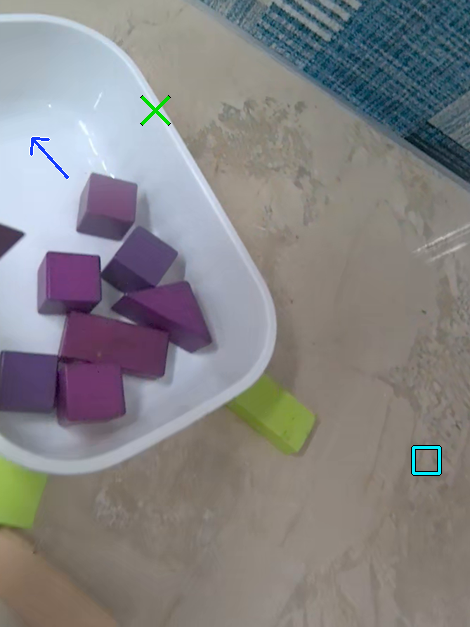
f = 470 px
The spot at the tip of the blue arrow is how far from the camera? approximately 307 mm
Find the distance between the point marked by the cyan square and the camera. approximately 387 mm
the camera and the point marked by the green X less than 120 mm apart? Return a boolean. false
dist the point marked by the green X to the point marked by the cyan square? approximately 313 mm
